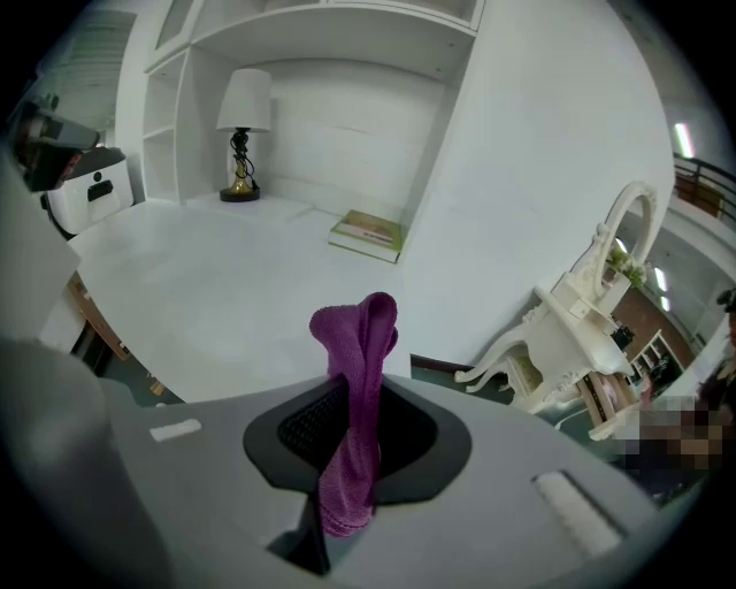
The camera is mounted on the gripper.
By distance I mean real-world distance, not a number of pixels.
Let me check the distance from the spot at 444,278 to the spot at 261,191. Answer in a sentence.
The spot at 444,278 and the spot at 261,191 sit about 78.1 cm from each other.
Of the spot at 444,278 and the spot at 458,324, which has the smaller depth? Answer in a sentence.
Comparing the spot at 444,278 and the spot at 458,324, the smaller distance from the camera belongs to the spot at 444,278.
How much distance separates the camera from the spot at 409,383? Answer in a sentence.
The distance between the lens and the spot at 409,383 is 9.0 cm.
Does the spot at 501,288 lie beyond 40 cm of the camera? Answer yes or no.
Yes
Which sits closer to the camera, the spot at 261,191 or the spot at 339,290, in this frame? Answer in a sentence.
From the camera's viewpoint, the closer of the spot at 261,191 and the spot at 339,290 is the spot at 339,290.
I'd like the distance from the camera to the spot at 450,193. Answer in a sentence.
The distance between the camera and the spot at 450,193 comes out to 49.8 cm.
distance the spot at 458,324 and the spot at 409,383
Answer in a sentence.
The distance from the spot at 458,324 to the spot at 409,383 is 85.1 cm.
